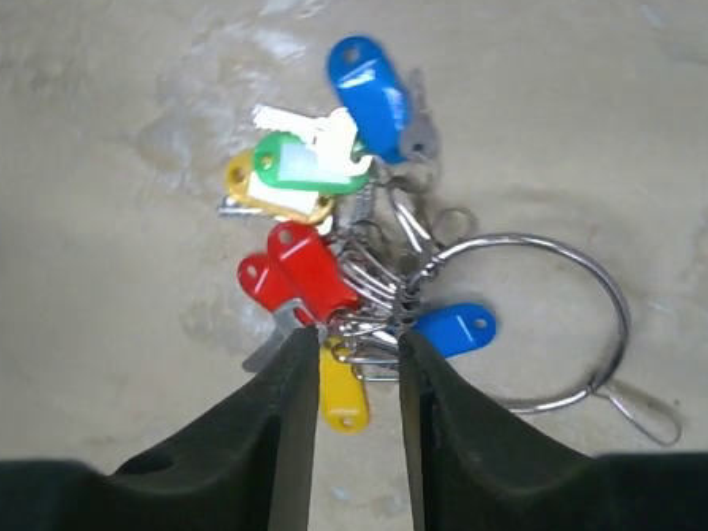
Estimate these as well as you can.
- In a top-to-bottom list of what's in the photo, would the blue-tagged key at pixel (366, 83) be placed after the red tag at pixel (296, 246)?
A) yes B) no
- B
- Suppose a haze effect is added that grows stronger toward the bottom of the picture; which of the red tag at pixel (296, 246) or the blue-tagged key at pixel (366, 83) looks hazier?
A) the blue-tagged key B) the red tag
- B
